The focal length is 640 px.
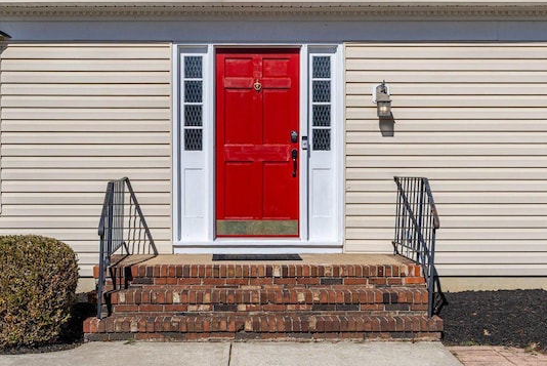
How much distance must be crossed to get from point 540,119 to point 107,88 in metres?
4.56

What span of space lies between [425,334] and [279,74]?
3.04m

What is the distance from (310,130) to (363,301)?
201cm

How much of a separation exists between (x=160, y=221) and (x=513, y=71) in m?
4.04

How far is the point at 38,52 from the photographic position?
663 cm

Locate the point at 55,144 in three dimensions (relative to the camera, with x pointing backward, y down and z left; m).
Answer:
(-6.63, -0.41, 2.28)

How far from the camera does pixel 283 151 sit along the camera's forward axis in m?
6.75

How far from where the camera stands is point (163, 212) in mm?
6672

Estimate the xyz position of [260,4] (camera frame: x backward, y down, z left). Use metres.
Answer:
(-6.58, -1.84, 0.13)

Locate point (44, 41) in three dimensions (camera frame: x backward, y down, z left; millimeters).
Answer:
(-6626, -1480, 2396)

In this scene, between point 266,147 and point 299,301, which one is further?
point 266,147

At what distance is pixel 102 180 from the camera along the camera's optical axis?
665cm

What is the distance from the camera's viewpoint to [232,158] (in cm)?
672

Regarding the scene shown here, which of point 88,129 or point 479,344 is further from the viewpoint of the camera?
point 88,129

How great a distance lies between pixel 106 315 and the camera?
215 inches

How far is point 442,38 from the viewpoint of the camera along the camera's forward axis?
6728mm

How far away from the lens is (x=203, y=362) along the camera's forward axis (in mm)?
4784

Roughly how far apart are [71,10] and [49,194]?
192cm

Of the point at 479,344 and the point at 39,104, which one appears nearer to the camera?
the point at 479,344

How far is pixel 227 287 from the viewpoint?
5705 mm

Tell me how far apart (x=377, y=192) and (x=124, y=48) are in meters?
3.05
